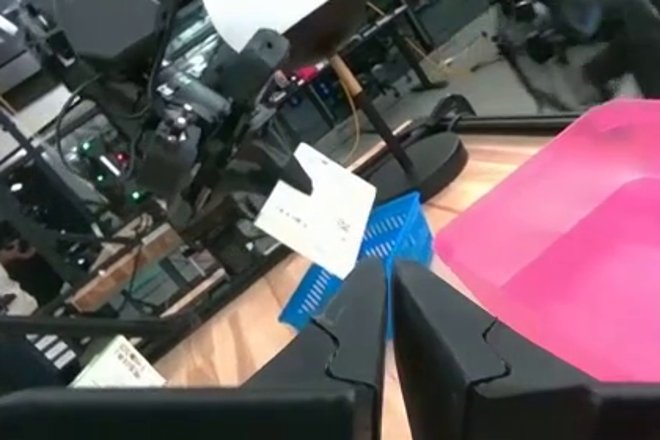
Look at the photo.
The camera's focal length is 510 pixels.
How far to go forward till I'm level with the pink bin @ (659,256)? About 20.0 centimetres
Determine the left-right offset of the pink bin from the fingertips. Right: 19.1 centimetres
